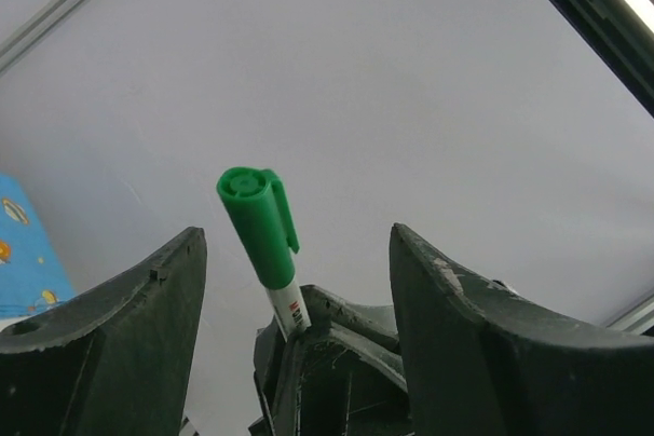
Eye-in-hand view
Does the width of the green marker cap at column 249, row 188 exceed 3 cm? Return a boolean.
false
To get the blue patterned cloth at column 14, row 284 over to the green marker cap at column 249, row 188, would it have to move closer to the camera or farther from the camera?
closer
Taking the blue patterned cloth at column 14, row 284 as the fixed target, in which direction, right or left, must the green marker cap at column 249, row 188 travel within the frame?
left
